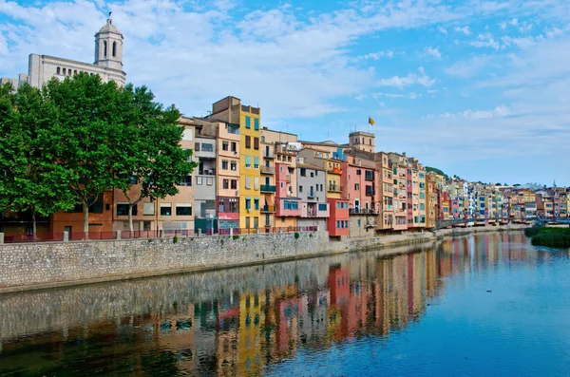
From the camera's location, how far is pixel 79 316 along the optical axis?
27.1m

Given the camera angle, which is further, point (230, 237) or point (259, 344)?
point (230, 237)

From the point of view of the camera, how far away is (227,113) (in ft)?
191

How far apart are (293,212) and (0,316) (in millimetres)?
40661

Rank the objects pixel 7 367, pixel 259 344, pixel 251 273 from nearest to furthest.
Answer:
pixel 7 367
pixel 259 344
pixel 251 273

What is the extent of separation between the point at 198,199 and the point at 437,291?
26.7 meters

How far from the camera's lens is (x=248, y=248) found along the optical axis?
5106 cm

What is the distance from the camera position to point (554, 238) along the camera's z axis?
7869 cm

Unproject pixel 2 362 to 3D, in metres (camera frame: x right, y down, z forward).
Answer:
(-11.73, 7.21, 19.81)

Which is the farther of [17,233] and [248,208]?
[248,208]

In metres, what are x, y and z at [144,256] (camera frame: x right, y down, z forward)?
(-11.96, 5.84, 40.75)

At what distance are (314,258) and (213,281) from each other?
21.7 m

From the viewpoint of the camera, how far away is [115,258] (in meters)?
38.6

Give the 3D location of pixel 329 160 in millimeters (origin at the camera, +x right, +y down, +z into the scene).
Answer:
(6755, -4213, 73000)

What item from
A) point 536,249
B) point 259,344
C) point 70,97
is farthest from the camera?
point 536,249

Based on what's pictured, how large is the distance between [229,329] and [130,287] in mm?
13833

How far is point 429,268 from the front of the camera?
52.5 metres

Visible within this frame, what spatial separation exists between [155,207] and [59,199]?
1227cm

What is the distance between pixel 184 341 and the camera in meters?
23.2

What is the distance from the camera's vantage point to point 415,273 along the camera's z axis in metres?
48.0

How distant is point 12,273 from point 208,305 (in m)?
13.9

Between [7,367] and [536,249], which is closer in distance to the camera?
[7,367]

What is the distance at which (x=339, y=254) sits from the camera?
66062mm
